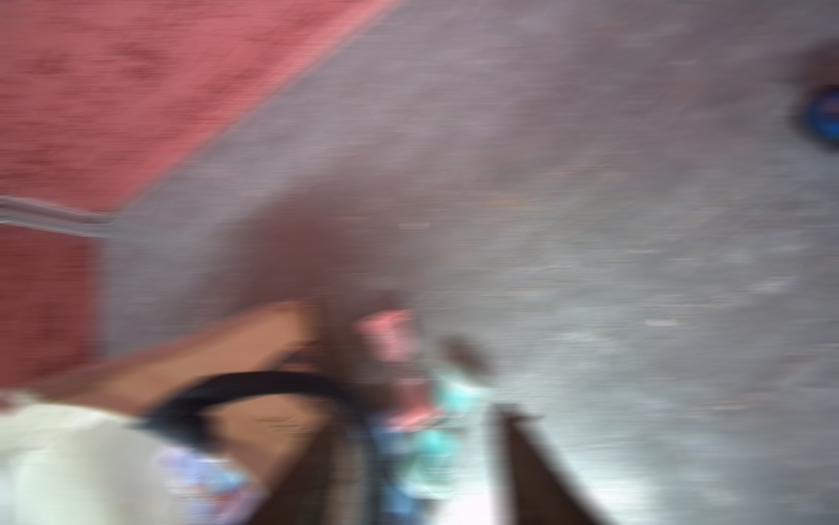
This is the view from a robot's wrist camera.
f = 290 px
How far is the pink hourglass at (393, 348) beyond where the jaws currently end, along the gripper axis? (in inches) 6.1 inches
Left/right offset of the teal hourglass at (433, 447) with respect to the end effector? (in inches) Right by 0.7 inches
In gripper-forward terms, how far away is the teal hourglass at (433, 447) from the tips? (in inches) 4.2 inches
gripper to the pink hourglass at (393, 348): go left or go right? Left
